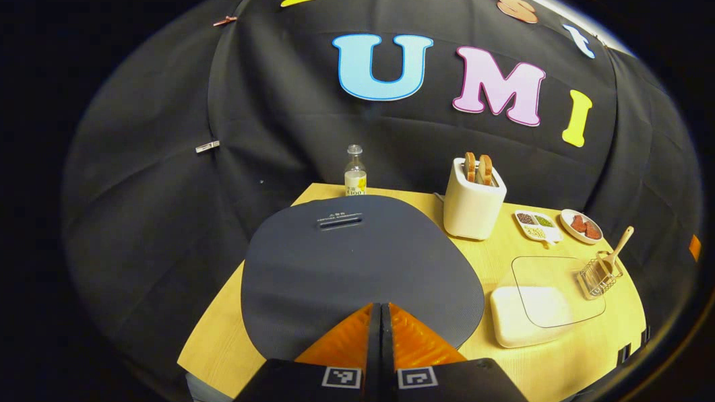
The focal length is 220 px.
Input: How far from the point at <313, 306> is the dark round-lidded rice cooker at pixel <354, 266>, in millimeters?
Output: Best guess: 54 millimeters.
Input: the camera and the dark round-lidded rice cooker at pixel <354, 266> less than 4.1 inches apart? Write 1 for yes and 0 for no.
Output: 0
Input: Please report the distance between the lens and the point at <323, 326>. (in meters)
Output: I'd say 0.135 meters.
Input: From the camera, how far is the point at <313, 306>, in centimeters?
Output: Maybe 15.0 centimeters.
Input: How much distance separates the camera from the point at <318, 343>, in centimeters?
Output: It's 9.2 centimeters away.
